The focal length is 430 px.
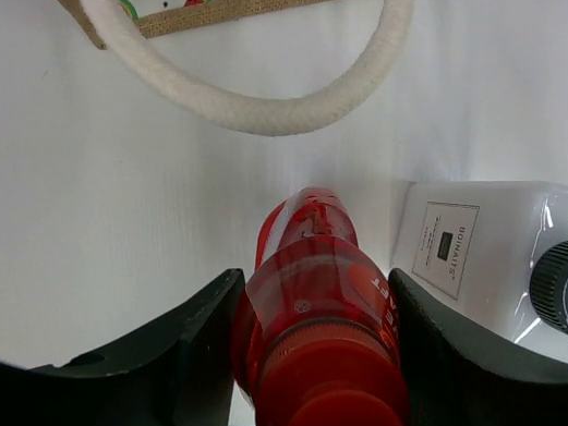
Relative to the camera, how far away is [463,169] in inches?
12.34

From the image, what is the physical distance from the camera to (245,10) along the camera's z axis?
0.298m

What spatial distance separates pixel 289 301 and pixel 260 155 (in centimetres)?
22.2

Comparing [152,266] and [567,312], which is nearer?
[567,312]

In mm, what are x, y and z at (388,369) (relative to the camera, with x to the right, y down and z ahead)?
(20, 31, 81)

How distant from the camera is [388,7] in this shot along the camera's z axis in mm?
135

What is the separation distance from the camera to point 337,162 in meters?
0.313

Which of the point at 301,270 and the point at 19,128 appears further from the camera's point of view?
the point at 19,128

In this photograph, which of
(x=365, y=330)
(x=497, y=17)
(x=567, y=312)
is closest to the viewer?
(x=365, y=330)

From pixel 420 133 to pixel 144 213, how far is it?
0.210 meters

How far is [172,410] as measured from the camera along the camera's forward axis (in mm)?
78

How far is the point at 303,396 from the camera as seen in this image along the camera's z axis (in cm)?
7.5

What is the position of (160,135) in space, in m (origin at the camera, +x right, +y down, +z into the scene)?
(-0.087, -0.055, 0.310)

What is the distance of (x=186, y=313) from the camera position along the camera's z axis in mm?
104

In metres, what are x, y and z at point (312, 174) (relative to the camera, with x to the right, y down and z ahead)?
(0.021, -0.028, 0.313)

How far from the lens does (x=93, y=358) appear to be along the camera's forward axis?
0.076 meters

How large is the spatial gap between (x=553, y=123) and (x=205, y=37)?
266mm

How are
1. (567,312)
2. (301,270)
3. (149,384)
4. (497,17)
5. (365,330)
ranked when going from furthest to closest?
(497,17), (567,312), (301,270), (365,330), (149,384)

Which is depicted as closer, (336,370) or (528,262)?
(336,370)

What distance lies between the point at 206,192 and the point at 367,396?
0.256 metres

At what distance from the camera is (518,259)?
15.6 cm

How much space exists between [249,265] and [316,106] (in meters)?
0.213

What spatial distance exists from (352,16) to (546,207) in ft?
0.694
